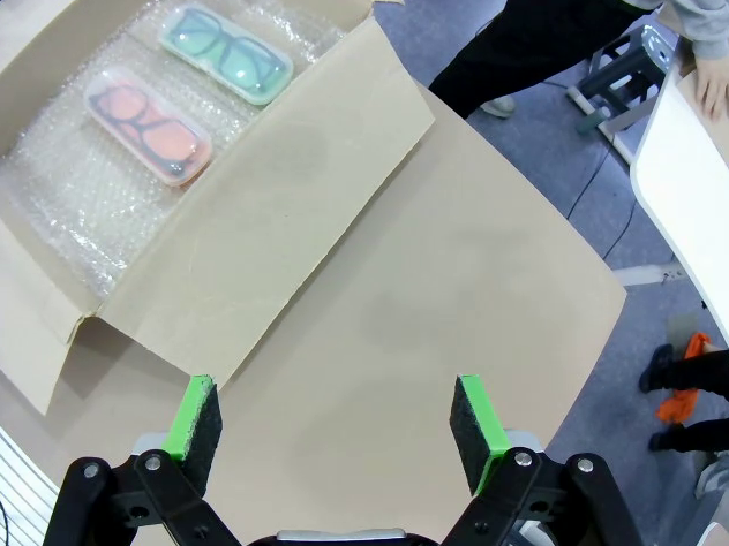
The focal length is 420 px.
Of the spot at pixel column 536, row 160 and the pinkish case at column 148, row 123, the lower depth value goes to the pinkish case at column 148, row 123.
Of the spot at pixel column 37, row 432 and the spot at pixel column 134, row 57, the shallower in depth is the spot at pixel column 37, row 432.
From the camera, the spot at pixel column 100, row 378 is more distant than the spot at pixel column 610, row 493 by ten inches.
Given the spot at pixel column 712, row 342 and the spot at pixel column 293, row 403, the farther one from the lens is the spot at pixel column 712, row 342.
